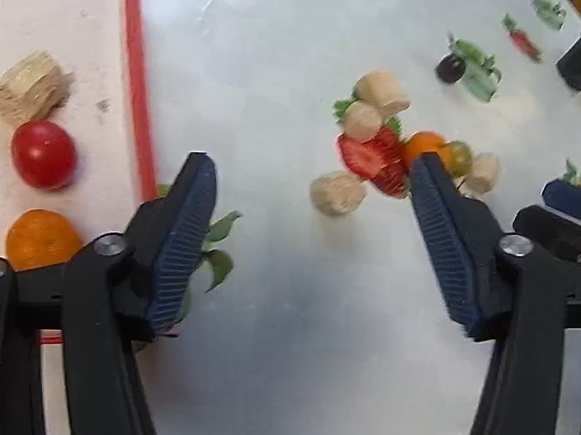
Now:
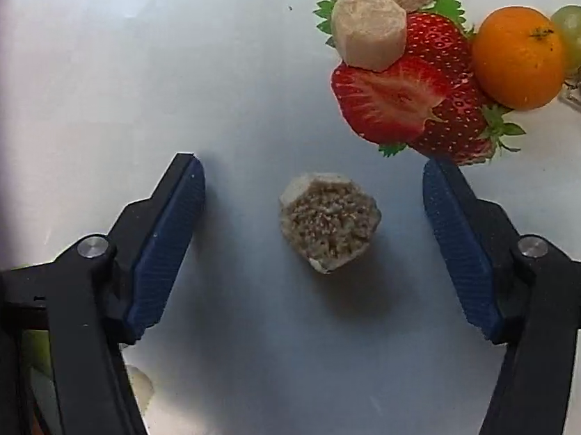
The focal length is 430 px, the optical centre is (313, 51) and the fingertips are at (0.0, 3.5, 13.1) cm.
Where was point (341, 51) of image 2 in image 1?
[346, 128]
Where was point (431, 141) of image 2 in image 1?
[378, 181]
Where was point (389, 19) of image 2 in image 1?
[374, 119]
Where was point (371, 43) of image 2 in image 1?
[365, 127]
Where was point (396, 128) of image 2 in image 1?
[363, 171]
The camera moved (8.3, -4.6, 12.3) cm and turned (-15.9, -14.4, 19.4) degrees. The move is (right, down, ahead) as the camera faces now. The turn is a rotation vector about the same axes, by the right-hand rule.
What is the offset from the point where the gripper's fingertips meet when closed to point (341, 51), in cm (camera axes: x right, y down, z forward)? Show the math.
Match in image 1: (346, 128)
Lens distortion: small
Without the rotation = (346, 128) rotated by (15.9, 14.4, -19.4) degrees = (462, -25)
Shift in x = 462 - 341 = 121 px
Pixels from centre = 462 - 313 = 149 px
Depth = (focal length * move right - pixels from centre * move ahead) / shift = (430 * 8.3 - 149 * 12.3) / 121 = (3569 - 1832.7) / 121 = 1736.3 / 121 = 14.3 cm
Right of the camera = (x - centre x) * depth / focal length = (341 - 313) * 14.3 / 430 = 0.9 cm
Down from the camera = (y - centre y) * depth / focal length = (51 - 51) * 14.3 / 430 = 0.0 cm
Offset = (right, down, depth) - fingertips = (0.9, 0.0, 14.3) - (0.0, 3.5, 13.1) = (0.9, -3.5, 1.2) cm
Between the fingers? no
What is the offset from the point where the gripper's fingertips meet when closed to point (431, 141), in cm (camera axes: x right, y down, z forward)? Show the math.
Match in image 1: (378, 181)
Lens distortion: small
Without the rotation = (378, 181) rotated by (15.9, 14.4, -19.4) degrees = (511, 16)
Shift in y = 16 - 141 = -125 px
Pixels from centre = 16 - 51 = -35 px
Depth = (focal length * move down - pixels from centre * move ahead) / shift = (430 * (-4.6) - (-35) * 12.3) / (-125) = (-1978 - (-430.5)) / (-125) = -1547.5 / (-125) = 12.4 cm
Right of the camera ≈ 3.6 cm
Down from the camera ≈ 2.7 cm
Offset = (right, down, depth) - fingertips = (3.6, 2.7, 12.4) - (0.0, 3.5, 13.1) = (3.6, -0.8, -0.7) cm
Between the fingers? maybe
